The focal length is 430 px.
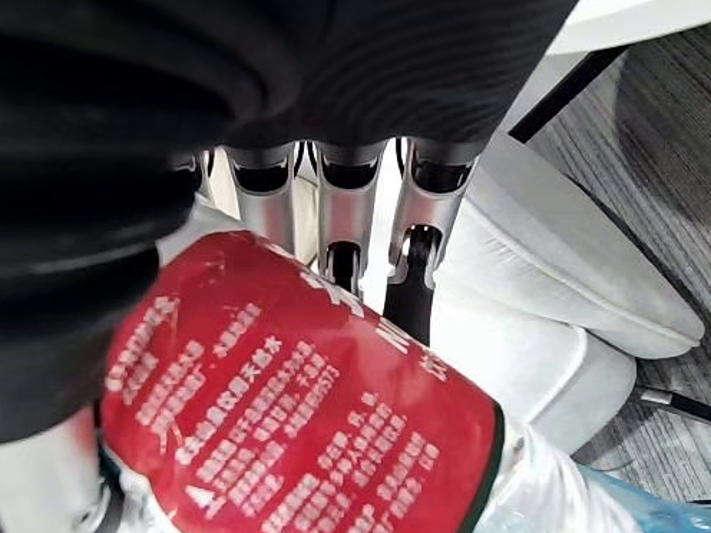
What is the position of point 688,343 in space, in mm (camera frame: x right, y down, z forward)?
(338, 79, 471)

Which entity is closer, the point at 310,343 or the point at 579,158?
the point at 310,343

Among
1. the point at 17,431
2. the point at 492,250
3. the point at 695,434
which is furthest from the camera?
the point at 695,434

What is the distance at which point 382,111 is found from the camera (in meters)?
0.070

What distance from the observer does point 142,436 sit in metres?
0.070

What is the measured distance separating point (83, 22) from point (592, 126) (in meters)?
0.991

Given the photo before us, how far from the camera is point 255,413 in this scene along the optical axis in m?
0.073

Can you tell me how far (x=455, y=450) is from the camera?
7.9 cm

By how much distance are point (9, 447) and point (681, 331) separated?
54.8 cm

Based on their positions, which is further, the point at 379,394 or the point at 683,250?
the point at 683,250

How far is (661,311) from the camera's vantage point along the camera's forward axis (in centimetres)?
43.9

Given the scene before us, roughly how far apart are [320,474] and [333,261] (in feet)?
0.279

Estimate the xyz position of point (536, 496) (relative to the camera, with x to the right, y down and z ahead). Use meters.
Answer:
(0.034, 0.043, 0.082)

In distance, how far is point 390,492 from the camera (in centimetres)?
7.3

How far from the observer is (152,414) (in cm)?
7.1

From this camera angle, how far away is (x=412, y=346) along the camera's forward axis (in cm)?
9.3

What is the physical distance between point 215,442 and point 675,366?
0.723m

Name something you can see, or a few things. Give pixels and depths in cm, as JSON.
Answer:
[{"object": "red label", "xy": [298, 476], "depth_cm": 7.0}]
